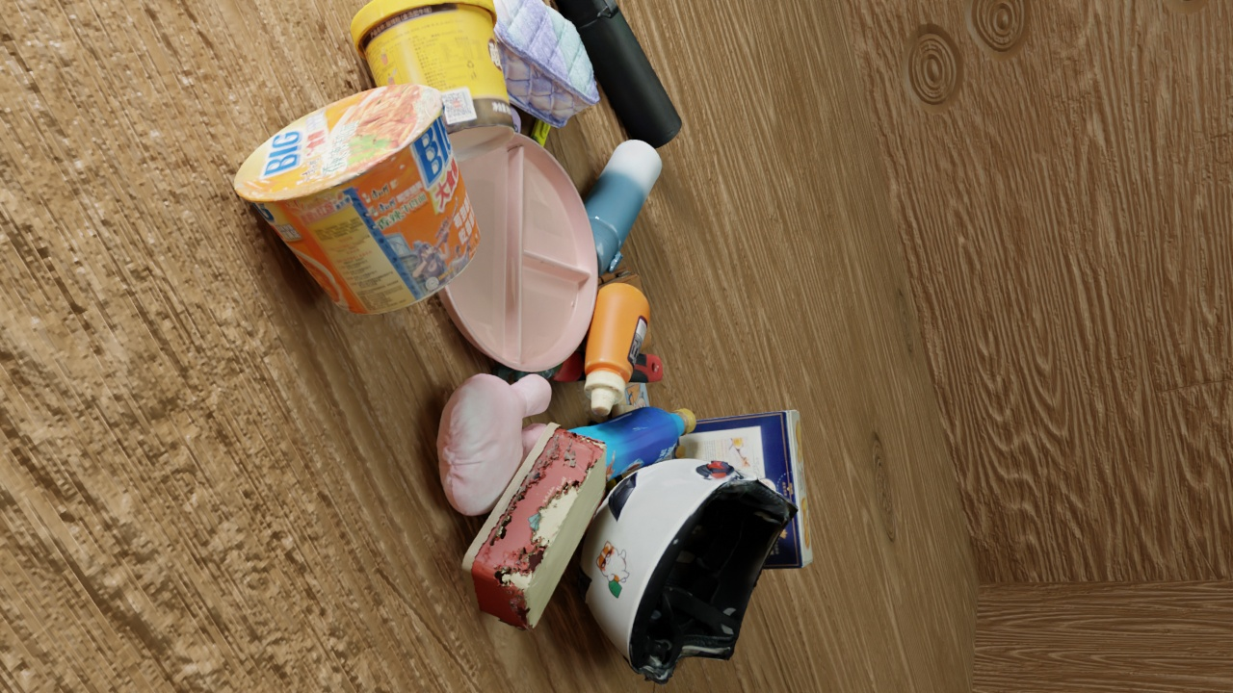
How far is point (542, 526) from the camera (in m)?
0.739
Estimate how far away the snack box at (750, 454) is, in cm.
105.8
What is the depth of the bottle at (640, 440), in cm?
95.6
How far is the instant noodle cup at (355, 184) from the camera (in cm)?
63.0
